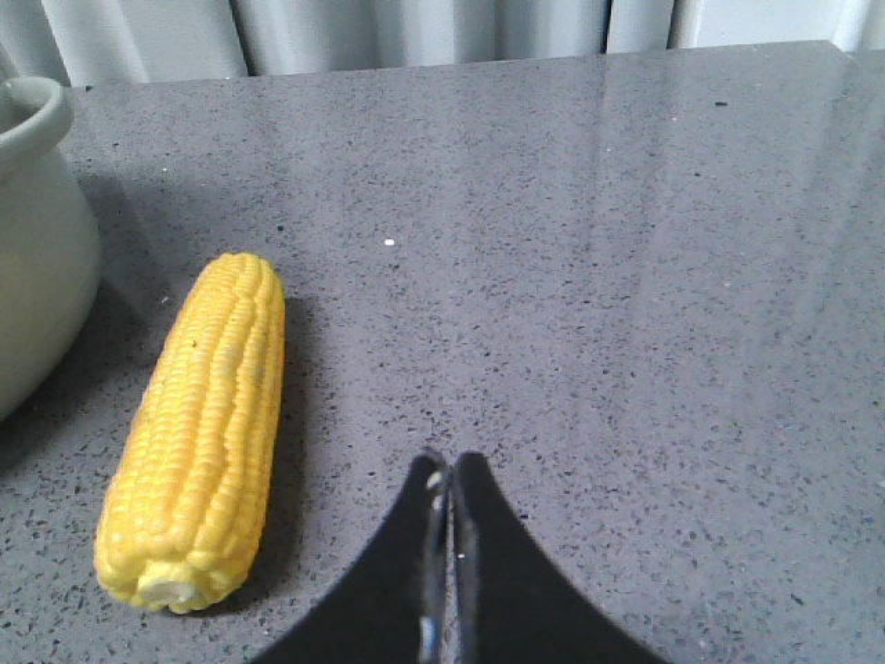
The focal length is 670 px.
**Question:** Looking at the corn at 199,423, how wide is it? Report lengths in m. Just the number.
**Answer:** 0.047

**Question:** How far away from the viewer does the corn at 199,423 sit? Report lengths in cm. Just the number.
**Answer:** 22.5

